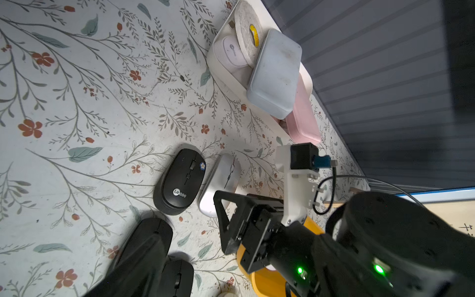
For the fingers to line up with the black mouse at x=180, y=181, the hand should shift 3.2 in to the left.
In the pointing direction, the distance still to close between the jaws and the black mouse at x=180, y=181 is 5.3 in.
